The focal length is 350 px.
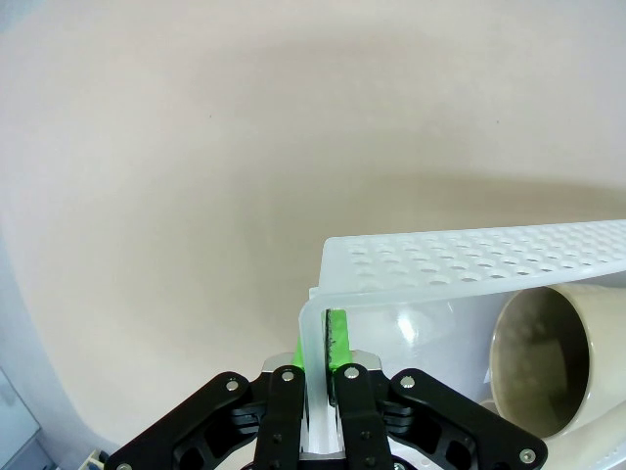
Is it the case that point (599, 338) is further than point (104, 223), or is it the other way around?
point (104, 223)

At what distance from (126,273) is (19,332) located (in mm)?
326

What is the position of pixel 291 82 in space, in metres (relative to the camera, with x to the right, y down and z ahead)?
(-0.013, -0.098, 0.206)

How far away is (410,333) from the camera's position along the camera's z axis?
223 millimetres

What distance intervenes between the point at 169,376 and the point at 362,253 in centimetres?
28.6

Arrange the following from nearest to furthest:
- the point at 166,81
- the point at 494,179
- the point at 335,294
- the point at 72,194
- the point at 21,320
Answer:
the point at 335,294 → the point at 494,179 → the point at 166,81 → the point at 72,194 → the point at 21,320

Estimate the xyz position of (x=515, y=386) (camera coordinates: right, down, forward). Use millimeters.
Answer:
(131, 94, 188)

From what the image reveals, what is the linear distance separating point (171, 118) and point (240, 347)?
0.191m

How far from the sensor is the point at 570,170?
0.604ft

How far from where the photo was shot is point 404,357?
22.5 centimetres

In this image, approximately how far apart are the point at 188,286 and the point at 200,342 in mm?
57

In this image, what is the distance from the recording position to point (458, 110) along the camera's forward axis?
0.625 ft

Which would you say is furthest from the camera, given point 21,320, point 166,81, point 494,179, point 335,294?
point 21,320

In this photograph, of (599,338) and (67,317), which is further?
(67,317)

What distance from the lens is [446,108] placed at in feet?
0.629

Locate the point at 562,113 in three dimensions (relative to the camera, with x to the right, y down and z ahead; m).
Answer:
(0.158, -0.080, 0.173)

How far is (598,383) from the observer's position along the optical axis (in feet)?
0.376

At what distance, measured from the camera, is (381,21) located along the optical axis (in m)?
0.181

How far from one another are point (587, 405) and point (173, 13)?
13.41 inches

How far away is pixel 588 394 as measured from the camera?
11.5 cm

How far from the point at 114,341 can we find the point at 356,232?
28.5 cm

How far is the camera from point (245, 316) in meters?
0.276
